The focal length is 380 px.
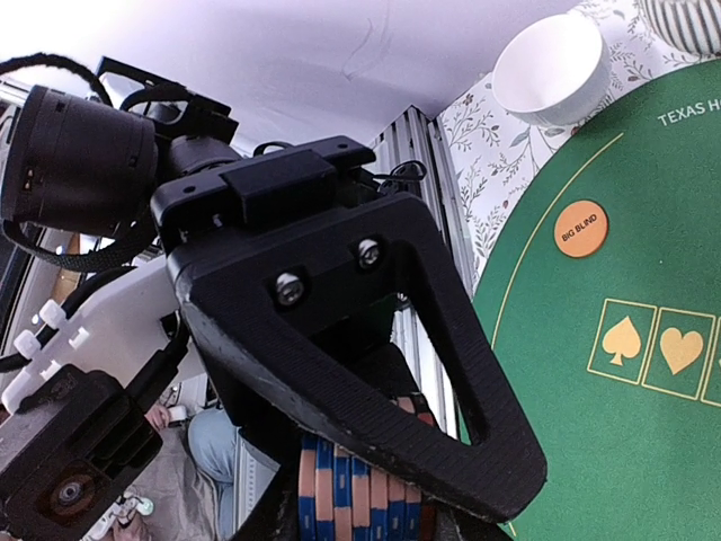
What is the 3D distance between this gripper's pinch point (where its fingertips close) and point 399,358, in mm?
52

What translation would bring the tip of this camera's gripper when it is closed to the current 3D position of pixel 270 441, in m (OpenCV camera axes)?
(-0.030, 0.002, 0.017)

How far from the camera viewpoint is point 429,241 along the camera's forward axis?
9.3 cm

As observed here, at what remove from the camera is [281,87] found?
0.534 m

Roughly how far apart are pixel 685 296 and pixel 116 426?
306 millimetres

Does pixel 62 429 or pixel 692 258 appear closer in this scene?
pixel 62 429

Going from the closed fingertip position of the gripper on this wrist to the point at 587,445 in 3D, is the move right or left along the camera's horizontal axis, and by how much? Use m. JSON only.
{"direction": "right", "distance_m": 0.159}

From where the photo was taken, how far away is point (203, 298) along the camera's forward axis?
0.068m

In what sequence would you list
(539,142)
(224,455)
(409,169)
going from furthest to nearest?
(224,455) → (409,169) → (539,142)

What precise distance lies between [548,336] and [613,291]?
0.211 ft

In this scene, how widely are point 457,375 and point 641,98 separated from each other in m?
0.330

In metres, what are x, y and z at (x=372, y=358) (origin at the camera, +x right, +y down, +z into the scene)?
(0.004, 0.033, 0.139)

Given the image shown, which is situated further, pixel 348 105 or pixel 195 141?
pixel 348 105

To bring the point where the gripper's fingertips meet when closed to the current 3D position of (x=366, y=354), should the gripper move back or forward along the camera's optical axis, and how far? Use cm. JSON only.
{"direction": "forward", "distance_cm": 4.7}

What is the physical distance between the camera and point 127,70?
0.320 meters

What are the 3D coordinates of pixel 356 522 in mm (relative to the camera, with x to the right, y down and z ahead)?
(-1, 49, 63)

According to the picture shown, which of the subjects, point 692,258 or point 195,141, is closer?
point 195,141

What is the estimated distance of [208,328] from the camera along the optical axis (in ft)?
0.233

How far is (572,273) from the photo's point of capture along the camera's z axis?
277 mm

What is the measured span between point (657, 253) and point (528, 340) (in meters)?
0.126

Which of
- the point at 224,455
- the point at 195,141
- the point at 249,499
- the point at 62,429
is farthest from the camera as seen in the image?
the point at 224,455

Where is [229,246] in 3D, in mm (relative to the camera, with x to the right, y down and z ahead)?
(-29, -5, 79)

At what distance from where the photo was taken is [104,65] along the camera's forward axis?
29.8 cm

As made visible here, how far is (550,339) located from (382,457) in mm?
259

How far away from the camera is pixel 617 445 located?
0.203 m

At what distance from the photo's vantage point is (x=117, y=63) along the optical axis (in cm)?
31.5

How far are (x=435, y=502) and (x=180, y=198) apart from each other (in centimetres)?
8.4
